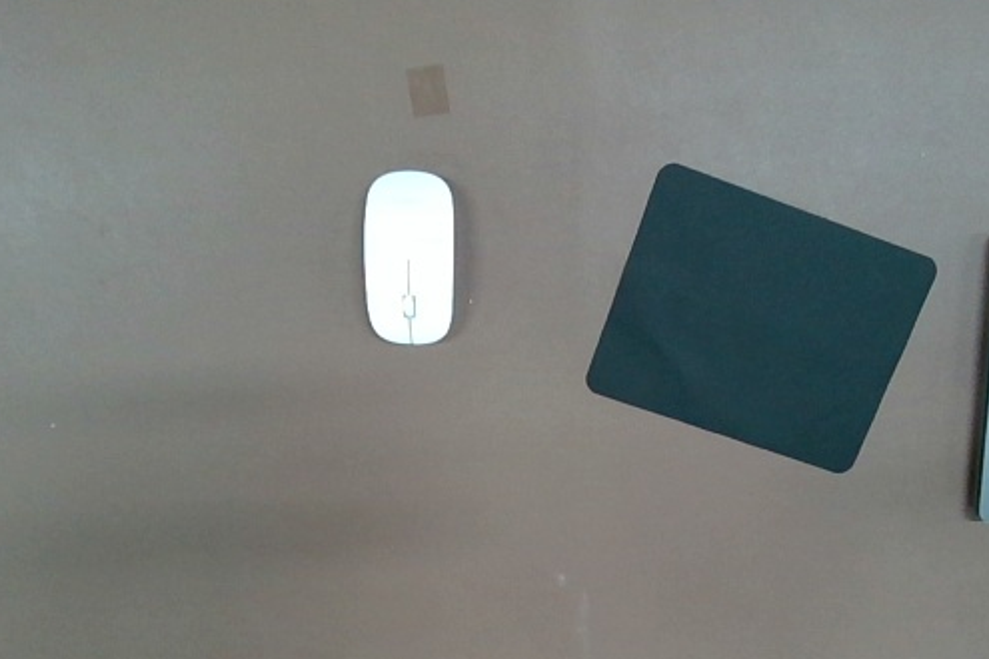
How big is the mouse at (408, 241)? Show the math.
True size ≈ 11.5 cm
Edges: (408, 170), (408, 344)
Size in pixels = 344 - 170 = 174 px
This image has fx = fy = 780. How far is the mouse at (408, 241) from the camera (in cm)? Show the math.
Depth = focal length × true size / size in pixels = 780 × 11.5 / 174 = 51.6 cm
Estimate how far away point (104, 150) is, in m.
0.510
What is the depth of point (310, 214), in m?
0.524
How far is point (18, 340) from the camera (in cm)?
53.5
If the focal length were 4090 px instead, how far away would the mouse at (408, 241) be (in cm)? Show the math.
Depth = focal length × true size / size in pixels = 4090 × 11.5 / 174 = 270.3 cm
